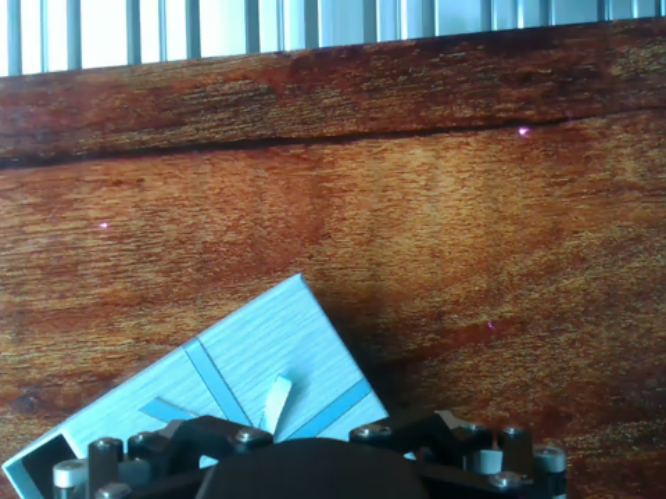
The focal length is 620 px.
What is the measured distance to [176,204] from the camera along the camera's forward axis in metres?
0.413

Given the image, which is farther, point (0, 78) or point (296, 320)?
point (0, 78)

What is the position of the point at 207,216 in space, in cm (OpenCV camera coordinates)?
(-8.3, -2.2, 41.4)

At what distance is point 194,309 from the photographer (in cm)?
41.4

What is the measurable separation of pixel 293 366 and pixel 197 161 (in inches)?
6.12

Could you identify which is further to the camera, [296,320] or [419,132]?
[419,132]

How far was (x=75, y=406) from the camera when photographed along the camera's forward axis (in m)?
0.413

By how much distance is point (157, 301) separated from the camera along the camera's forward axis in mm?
413

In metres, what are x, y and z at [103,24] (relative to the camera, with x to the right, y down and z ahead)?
(-0.152, -0.149, 0.412)

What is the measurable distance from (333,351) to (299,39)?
20.9 centimetres

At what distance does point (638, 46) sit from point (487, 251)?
0.171 meters

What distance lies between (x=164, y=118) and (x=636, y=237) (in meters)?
0.324

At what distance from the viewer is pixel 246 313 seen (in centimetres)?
34.6

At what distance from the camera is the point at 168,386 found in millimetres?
330

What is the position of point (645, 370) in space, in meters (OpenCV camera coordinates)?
(0.209, 0.081, 0.425)

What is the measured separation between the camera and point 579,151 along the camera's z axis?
0.422 m

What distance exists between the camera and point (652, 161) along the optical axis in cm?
42.4

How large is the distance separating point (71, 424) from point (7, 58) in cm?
24.7

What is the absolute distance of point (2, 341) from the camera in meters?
0.410

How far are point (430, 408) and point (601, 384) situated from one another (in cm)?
11.5
